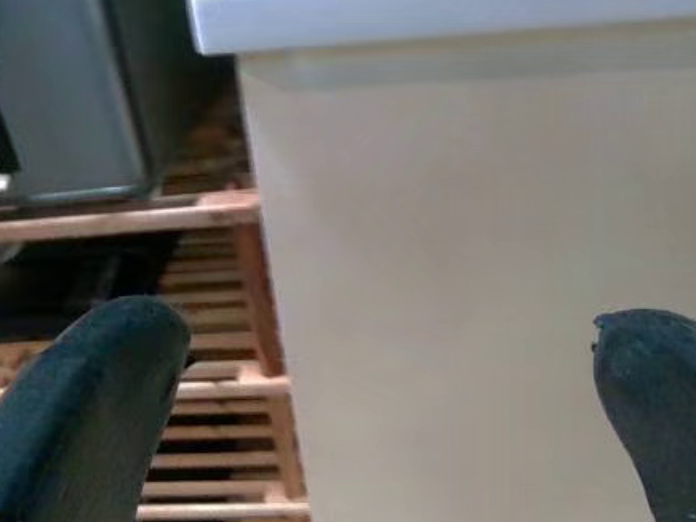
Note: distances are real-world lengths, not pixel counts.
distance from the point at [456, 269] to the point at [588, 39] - 0.19 m
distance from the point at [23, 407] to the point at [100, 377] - 0.01 m
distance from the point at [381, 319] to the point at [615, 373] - 0.45 m
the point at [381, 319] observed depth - 0.55 m
